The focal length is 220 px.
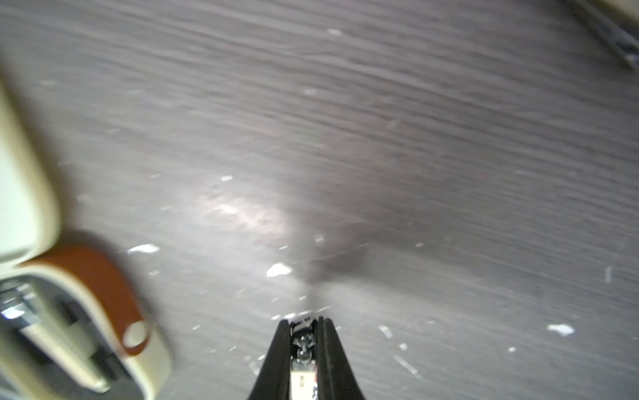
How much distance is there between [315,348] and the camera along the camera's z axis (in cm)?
7.6

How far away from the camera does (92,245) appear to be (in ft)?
0.41

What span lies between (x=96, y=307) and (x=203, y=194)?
80 millimetres

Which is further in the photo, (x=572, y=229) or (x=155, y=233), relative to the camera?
(x=155, y=233)

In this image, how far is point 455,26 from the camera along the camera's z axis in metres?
0.07

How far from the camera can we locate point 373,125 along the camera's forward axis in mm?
87

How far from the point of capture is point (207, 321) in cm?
13.6

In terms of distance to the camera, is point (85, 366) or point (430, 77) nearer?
point (430, 77)

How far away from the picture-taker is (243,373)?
0.15 m

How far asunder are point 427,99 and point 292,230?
7.5 centimetres

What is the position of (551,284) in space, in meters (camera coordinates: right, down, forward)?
(0.108, 0.035, 0.100)

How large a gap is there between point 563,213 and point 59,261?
0.23 meters

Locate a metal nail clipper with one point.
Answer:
[304, 340]

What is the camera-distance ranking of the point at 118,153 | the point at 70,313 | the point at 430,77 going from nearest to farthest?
the point at 430,77
the point at 118,153
the point at 70,313

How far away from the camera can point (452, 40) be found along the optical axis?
0.08 m

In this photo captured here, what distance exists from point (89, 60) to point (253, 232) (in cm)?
9.5

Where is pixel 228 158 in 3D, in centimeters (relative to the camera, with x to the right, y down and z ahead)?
(-3.7, -1.7, 10.0)

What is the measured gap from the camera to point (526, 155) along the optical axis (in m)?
0.08
